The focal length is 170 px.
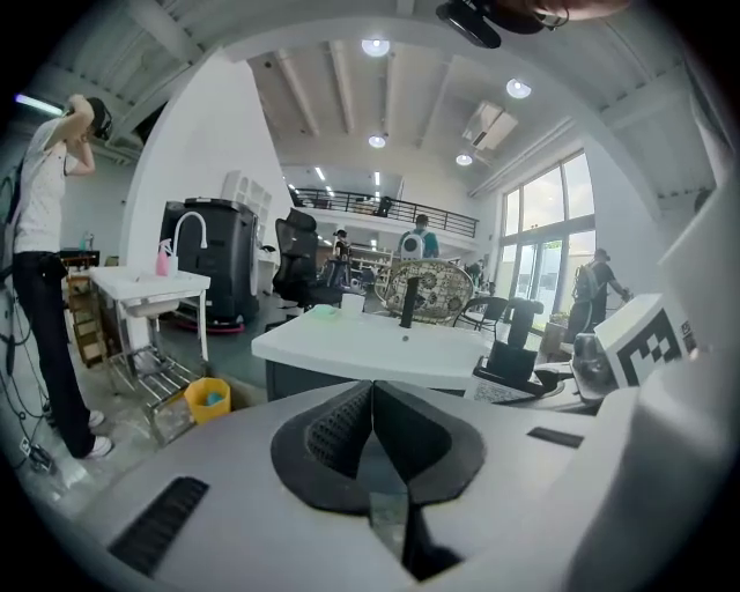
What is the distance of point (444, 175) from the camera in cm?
507.4

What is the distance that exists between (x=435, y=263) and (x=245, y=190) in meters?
3.00

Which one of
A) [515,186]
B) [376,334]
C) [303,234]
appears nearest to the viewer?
[376,334]

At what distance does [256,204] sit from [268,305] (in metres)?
1.83

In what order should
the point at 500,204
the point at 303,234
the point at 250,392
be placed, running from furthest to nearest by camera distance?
the point at 500,204, the point at 303,234, the point at 250,392

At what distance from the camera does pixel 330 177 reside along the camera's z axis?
539.5 centimetres

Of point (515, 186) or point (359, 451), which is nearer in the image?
point (359, 451)

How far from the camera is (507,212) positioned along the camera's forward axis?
447.0 cm

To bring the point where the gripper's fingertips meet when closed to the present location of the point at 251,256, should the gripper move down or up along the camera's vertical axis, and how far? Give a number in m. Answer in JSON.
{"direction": "up", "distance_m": 0.409}

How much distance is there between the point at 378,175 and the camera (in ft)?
17.42

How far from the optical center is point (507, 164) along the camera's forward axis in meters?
3.40

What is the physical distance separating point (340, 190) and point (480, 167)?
497.5 cm

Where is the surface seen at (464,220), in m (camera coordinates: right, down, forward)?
(3.397, -2.750, 5.613)

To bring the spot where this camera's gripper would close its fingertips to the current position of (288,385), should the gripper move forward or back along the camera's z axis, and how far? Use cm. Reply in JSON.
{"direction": "forward", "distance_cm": 19.8}

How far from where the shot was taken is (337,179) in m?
5.44

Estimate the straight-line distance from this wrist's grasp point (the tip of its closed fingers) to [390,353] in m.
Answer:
0.27

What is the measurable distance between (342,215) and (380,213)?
132.1cm

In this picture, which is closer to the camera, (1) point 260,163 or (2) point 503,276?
(1) point 260,163

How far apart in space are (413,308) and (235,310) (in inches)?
52.99

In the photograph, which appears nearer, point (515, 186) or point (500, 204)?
point (515, 186)

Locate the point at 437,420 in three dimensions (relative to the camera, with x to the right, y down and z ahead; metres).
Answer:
(0.028, 0.051, 0.060)

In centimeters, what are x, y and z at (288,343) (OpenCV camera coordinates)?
(-16.1, 9.5, 31.8)

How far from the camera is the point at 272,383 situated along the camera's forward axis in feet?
1.02

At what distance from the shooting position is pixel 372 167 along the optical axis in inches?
199.44

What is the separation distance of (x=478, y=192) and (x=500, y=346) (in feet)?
23.63

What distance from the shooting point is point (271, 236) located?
3100mm

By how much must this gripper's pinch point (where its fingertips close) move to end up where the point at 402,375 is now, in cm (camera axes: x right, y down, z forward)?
(4.9, 8.6, 17.8)
